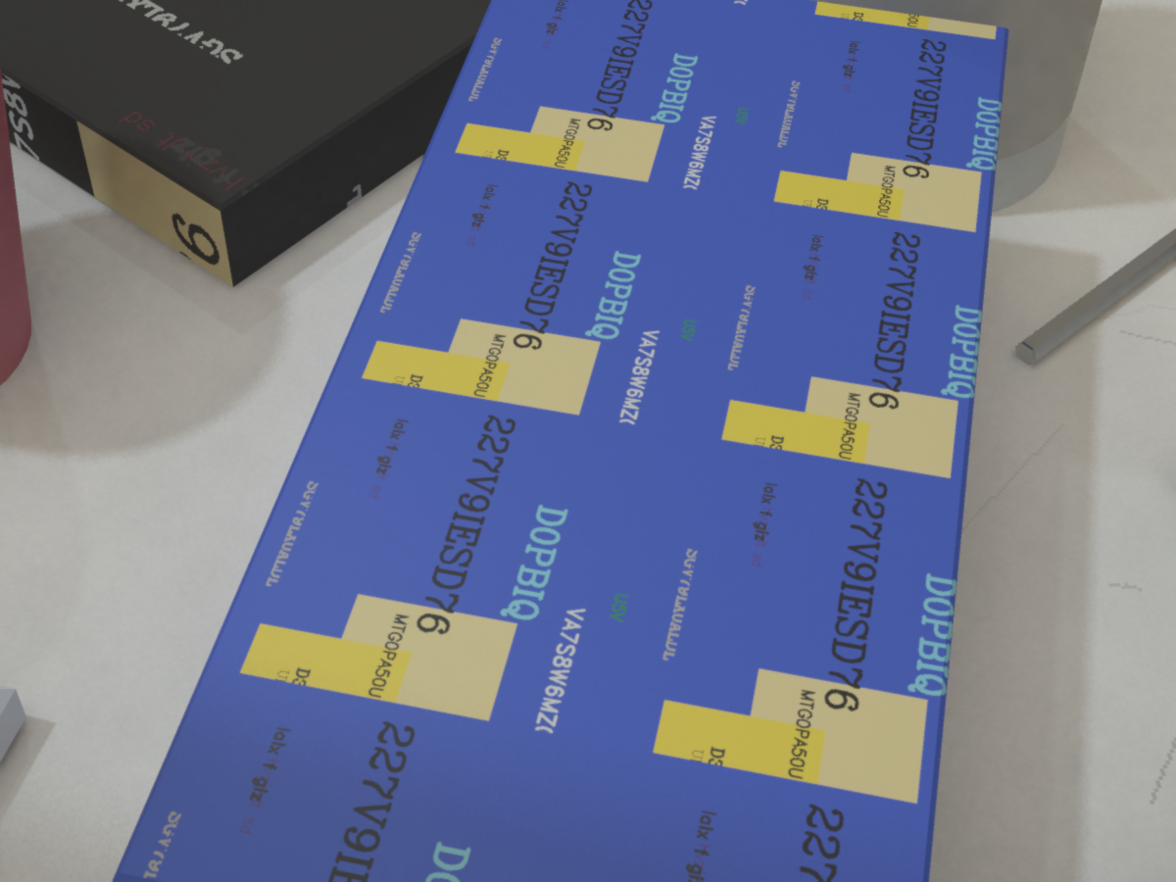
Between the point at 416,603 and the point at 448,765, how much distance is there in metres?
0.025

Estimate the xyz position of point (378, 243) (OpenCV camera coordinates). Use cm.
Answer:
(-4.3, -4.1, 37.4)

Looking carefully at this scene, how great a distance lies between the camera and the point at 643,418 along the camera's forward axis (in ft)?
0.858

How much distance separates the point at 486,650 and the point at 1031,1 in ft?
0.605

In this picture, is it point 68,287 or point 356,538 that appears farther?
point 68,287

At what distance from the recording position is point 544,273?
28.2cm

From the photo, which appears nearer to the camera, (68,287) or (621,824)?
(621,824)

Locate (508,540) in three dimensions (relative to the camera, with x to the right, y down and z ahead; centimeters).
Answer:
(-1.1, 1.4, 24.6)

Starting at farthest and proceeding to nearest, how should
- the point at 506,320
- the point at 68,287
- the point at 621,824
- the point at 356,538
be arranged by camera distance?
the point at 68,287, the point at 506,320, the point at 356,538, the point at 621,824

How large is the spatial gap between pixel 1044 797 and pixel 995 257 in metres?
0.129

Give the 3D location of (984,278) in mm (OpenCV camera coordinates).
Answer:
(62, -26, 284)

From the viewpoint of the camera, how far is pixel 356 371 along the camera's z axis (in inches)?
10.50

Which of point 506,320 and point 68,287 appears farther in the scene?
point 68,287

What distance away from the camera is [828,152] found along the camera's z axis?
0.303m

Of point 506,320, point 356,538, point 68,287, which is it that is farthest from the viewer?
point 68,287

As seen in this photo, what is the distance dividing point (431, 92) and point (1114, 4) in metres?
0.173

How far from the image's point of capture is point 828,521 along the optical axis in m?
0.249

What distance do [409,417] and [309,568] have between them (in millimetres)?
30

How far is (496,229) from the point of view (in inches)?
11.35

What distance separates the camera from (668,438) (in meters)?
0.259

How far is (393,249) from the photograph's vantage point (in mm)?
285

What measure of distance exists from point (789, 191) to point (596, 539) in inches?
3.17

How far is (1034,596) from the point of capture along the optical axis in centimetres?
31.6
